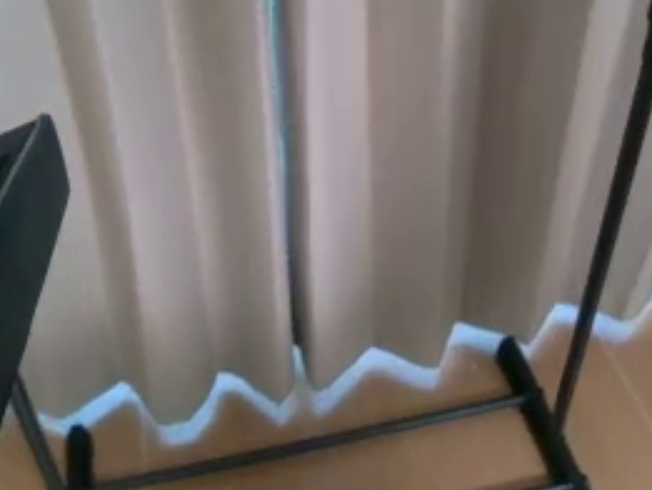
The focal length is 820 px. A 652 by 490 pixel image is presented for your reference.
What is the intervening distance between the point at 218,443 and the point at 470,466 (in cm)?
42.5

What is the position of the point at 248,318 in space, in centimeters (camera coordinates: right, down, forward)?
(-12.5, 11.4, 132.2)

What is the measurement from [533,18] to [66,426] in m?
1.02

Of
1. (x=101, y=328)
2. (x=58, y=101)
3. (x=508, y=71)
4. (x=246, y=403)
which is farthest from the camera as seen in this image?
(x=246, y=403)

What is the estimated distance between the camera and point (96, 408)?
1.44 m

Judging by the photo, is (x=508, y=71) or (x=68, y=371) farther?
(x=68, y=371)

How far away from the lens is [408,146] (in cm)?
114.4

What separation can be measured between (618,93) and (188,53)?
650 mm

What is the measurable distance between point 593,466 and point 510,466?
0.441 ft

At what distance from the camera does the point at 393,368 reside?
4.998 ft

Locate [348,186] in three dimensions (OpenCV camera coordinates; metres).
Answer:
(0.031, -0.087, 1.177)

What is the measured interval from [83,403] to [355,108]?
72.1cm

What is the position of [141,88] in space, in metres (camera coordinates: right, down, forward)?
(-0.227, -0.192, 0.986)

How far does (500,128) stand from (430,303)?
324 millimetres

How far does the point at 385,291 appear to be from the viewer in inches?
54.53

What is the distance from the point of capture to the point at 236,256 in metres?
1.23

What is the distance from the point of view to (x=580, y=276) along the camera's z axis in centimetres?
151.6

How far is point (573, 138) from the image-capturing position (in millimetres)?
1173

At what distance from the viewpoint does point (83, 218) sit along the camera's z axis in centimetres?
113.1

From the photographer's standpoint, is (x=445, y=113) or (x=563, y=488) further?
(x=563, y=488)

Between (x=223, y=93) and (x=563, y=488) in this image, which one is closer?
(x=223, y=93)

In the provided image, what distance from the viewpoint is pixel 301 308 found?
1.29 metres

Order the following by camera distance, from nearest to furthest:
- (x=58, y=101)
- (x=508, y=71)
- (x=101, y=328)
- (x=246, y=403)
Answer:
1. (x=58, y=101)
2. (x=508, y=71)
3. (x=101, y=328)
4. (x=246, y=403)
